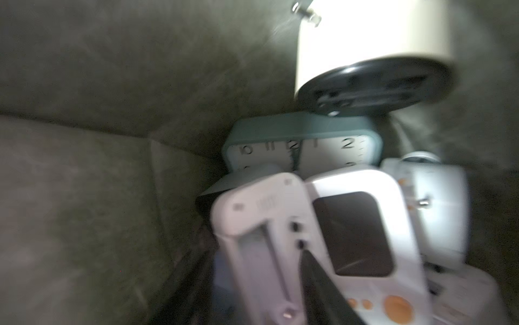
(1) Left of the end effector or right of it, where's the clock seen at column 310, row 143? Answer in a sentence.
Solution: To line up with the clock seen at column 310, row 143, the gripper must shift right.
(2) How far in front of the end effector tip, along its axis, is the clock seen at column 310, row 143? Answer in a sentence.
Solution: Only counting the approach direction, the clock seen at column 310, row 143 is forward of the fingertip plane by 0.095 m.
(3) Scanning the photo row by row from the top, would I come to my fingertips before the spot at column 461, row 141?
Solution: No.
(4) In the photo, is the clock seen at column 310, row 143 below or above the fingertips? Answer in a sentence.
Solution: In the photo, the clock seen at column 310, row 143 is above the fingertips.
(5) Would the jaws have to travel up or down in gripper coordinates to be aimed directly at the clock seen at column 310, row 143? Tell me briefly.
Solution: It's up.
